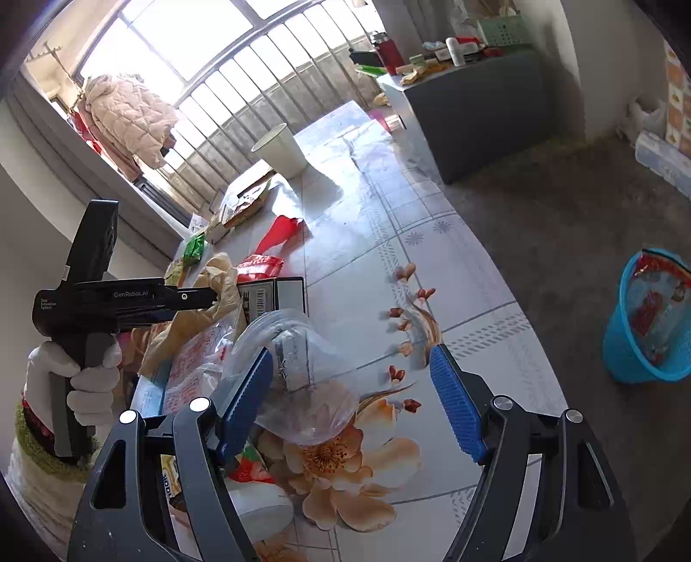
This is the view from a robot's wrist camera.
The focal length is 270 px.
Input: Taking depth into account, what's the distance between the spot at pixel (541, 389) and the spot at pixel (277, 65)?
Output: The distance from the spot at pixel (541, 389) to the spot at pixel (277, 65) is 220.2 cm.
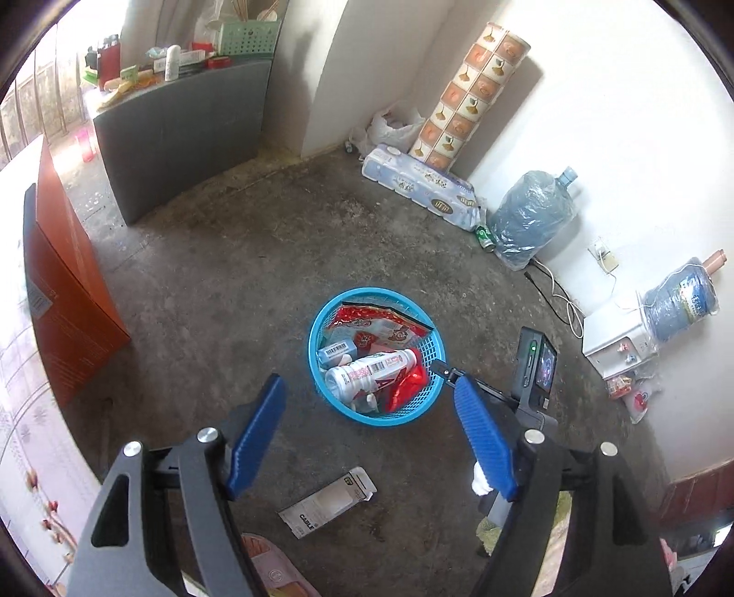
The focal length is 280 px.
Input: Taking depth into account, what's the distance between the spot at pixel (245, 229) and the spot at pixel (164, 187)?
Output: The distance from the spot at pixel (245, 229) to the spot at pixel (164, 187) is 32.1 cm.
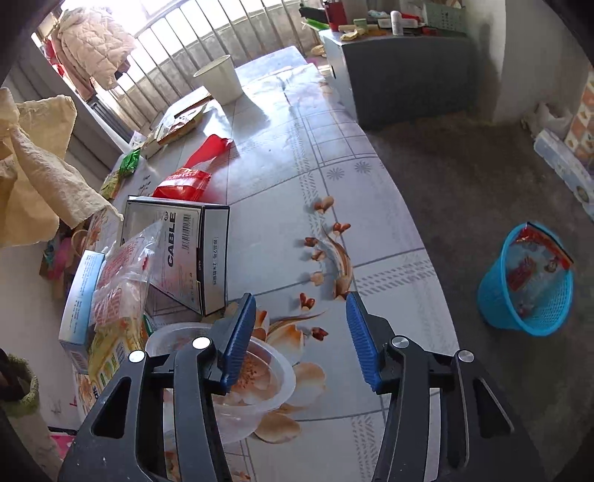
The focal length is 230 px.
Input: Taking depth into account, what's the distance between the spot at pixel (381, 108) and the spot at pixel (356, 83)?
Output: The distance from the spot at pixel (381, 108) to the spot at pixel (356, 83) is 15.8 cm.
